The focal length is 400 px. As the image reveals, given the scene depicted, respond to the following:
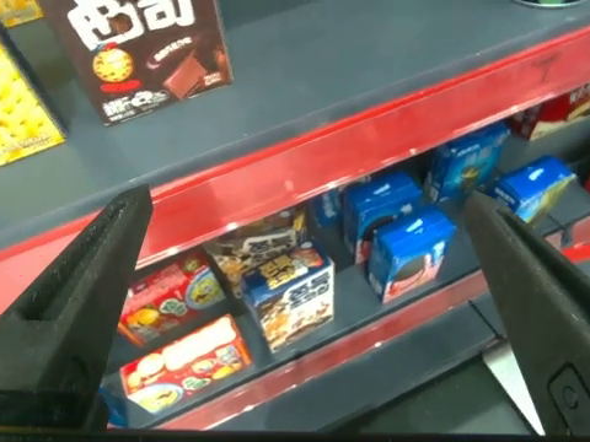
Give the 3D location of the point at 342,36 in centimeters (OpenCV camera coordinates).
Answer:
(3.5, -13.6, 29.9)

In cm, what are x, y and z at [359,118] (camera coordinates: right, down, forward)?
(4.0, -6.5, 25.6)

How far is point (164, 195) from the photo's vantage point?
228mm

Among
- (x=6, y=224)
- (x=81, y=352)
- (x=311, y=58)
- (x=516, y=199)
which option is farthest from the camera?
(x=516, y=199)

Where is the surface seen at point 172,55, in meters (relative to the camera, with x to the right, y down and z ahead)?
(-0.073, -0.099, 0.238)

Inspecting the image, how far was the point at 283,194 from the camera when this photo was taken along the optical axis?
0.259 metres

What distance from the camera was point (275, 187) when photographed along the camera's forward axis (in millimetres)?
254

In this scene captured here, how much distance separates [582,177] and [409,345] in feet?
1.407

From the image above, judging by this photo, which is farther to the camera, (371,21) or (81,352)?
(371,21)

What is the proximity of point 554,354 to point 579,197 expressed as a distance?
748 mm

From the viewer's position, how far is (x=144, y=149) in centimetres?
23.9

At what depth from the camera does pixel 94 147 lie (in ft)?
0.795

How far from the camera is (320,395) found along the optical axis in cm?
60.3

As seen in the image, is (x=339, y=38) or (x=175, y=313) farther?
(x=175, y=313)

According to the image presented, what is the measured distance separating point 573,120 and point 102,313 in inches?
35.57

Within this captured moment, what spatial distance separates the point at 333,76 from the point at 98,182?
163 millimetres

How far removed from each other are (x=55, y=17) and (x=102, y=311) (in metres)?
0.180

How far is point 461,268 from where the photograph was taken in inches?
24.80

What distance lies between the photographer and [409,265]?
550 millimetres

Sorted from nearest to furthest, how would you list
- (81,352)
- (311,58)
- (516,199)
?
(81,352) < (311,58) < (516,199)

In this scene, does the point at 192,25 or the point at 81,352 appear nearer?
the point at 81,352

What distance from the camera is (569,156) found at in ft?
2.447

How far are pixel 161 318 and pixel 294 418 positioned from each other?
0.245m
